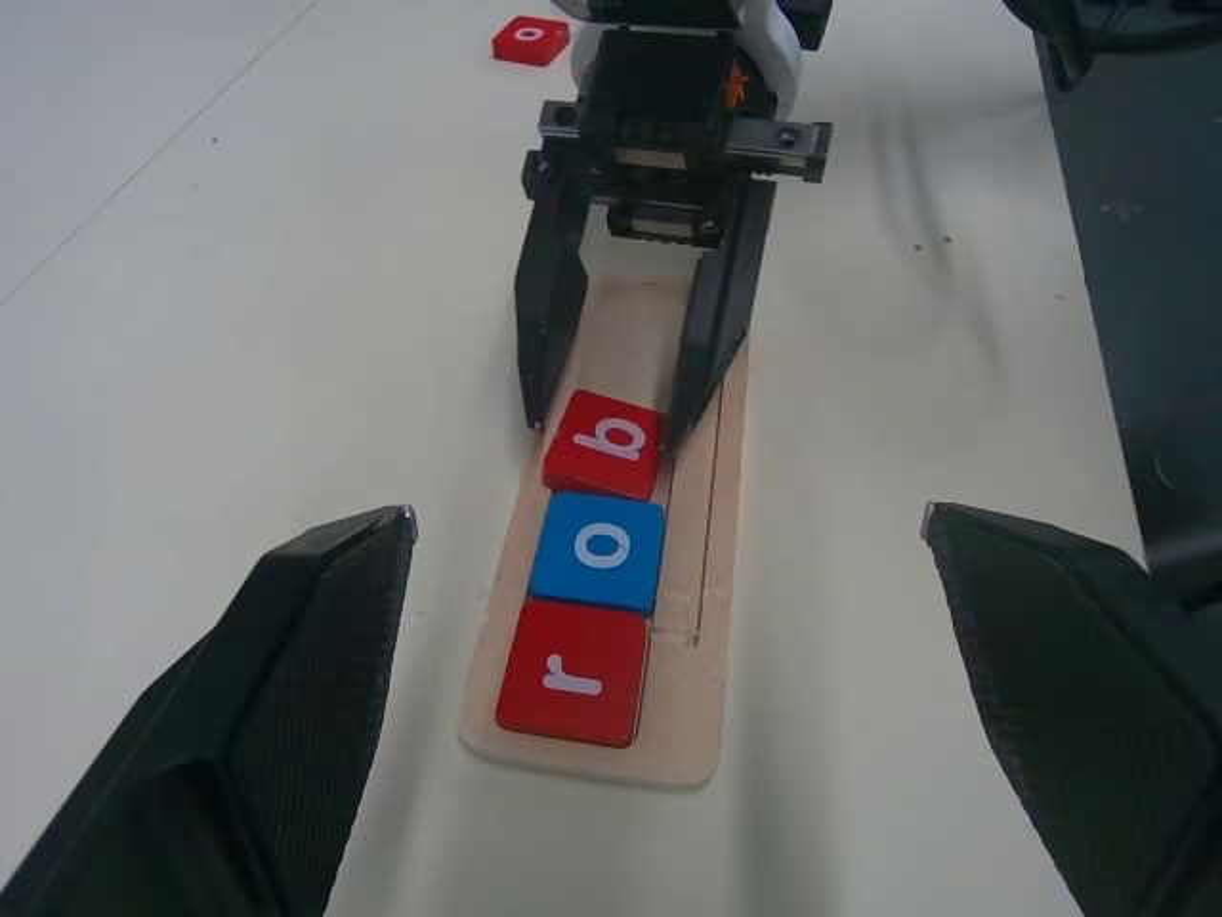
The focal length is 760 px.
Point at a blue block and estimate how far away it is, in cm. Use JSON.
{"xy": [600, 543], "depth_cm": 20.3}
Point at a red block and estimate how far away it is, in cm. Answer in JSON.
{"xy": [604, 449], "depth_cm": 21.8}
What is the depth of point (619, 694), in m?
0.182
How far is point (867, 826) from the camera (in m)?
0.169
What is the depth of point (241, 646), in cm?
6.6
